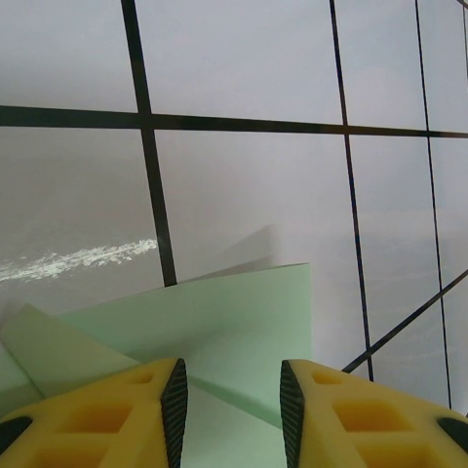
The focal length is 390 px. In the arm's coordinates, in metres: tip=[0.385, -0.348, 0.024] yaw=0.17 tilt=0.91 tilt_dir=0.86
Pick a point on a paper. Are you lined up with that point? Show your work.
Paper: pixel (229, 322)
Spot straight below the gripper: (193, 365)
Error right in the picture ≈ 0.014 m
Error up in the picture ≈ 0.010 m
Picture right, in the arm's axes = (cos(yaw), sin(yaw)) = (cos(0.17), sin(0.17)) = (0.986, 0.169)
Picture up, in the arm's axes = (-sin(yaw), cos(yaw)) = (-0.169, 0.986)
Move = error right × picture right + error up × picture up = 0.014 × (0.986, 0.169) + 0.010 × (-0.169, 0.986) = (0.012, 0.012) m
Target = tip + move = (0.385, -0.348) + (0.012, 0.012) = (0.397, -0.336) m
Length of the move = √(0.012² + 0.012²) = 0.017 m
Lined up (within 0.02 m)? 0.017 < 0.02, so yes
